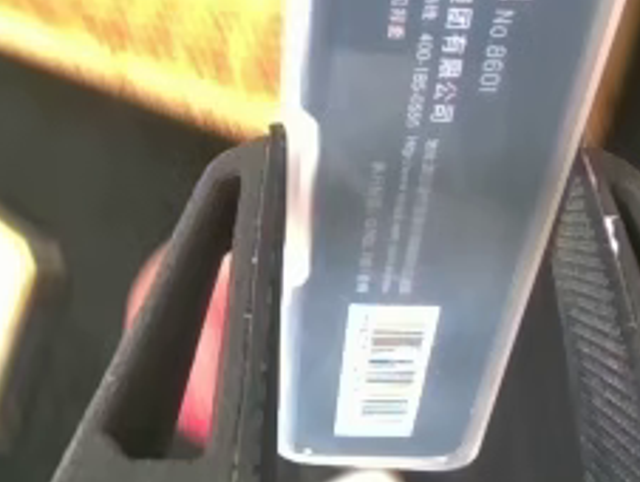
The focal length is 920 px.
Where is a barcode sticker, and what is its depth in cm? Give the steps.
Position in the image: (389, 341)
Endpoints: (344, 366), (423, 376)
Size in pixels = sqrt((423 - 344)^2 + (376 - 366)^2) = 80 px
Actual size: about 1.2 cm
Distance from the camera = focal length * actual size / size in pixels = 920 * 1.2 / 80 = 13.8 cm
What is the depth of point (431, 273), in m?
0.124
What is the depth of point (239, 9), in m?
0.349
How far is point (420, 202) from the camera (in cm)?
11.5
